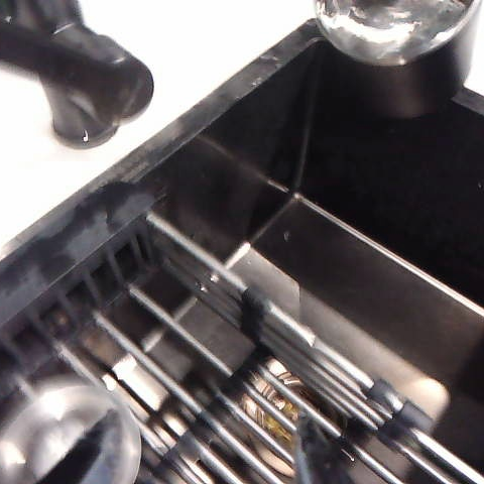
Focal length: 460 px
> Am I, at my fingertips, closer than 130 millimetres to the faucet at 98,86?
No.
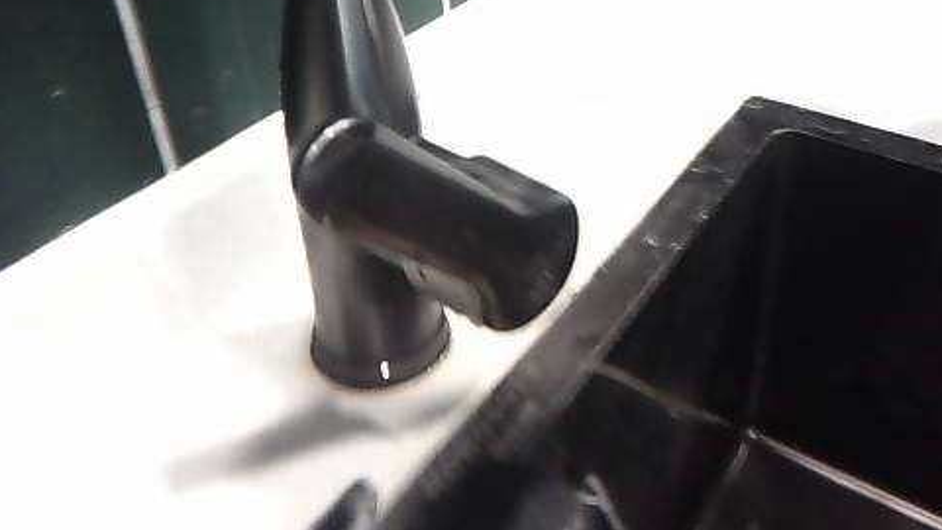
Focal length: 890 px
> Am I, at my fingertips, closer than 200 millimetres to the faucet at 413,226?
Yes.
